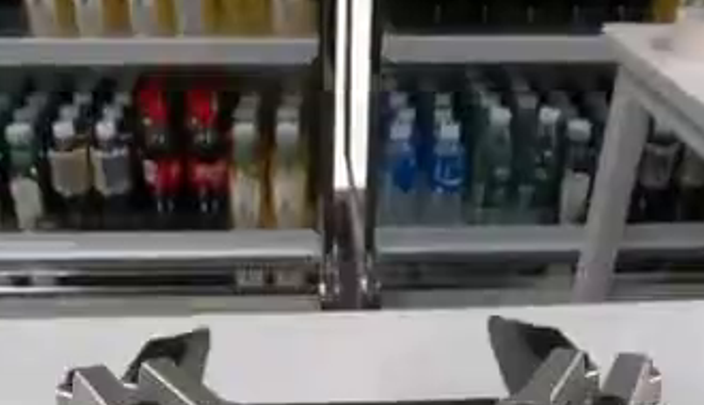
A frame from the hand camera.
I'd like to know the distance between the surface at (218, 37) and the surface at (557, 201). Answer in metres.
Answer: 0.6m
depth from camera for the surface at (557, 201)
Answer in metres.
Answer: 1.2m
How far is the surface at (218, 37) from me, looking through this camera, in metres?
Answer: 1.1m
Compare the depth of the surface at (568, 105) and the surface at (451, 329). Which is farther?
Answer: The surface at (568, 105)
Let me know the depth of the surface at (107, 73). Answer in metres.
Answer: 1.3m
